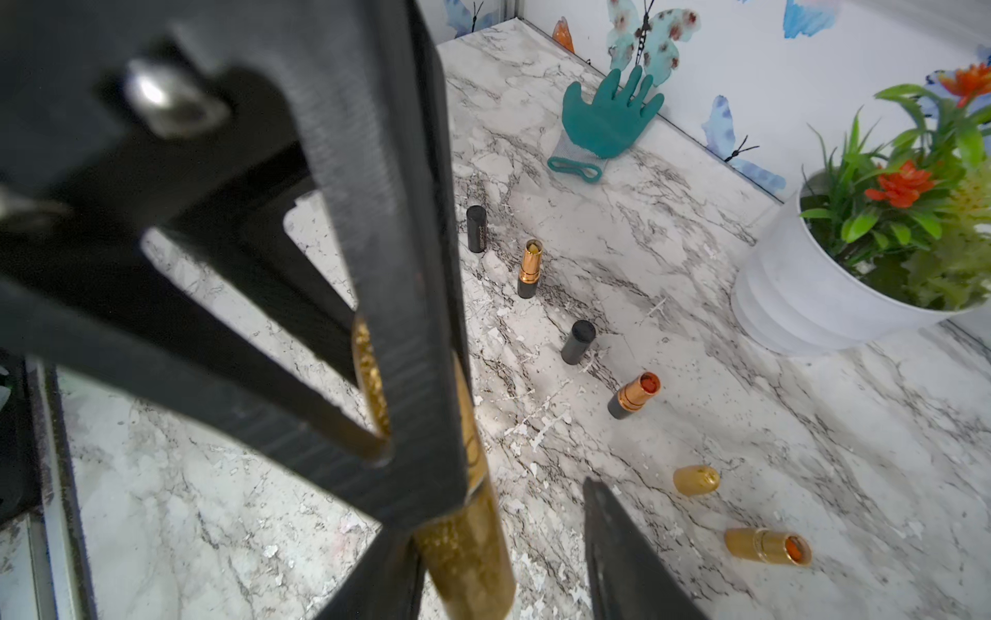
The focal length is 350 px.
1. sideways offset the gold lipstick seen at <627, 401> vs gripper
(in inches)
right 3.8
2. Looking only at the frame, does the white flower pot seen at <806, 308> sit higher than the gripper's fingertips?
yep
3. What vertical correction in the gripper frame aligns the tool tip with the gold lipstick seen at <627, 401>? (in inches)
down 3.5
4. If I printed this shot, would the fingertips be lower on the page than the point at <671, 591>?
nope
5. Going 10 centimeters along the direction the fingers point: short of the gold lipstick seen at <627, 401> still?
yep
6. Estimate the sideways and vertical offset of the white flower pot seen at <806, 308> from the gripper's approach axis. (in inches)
right 9.3 / down 1.2
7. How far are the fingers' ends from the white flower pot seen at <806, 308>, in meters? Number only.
0.296
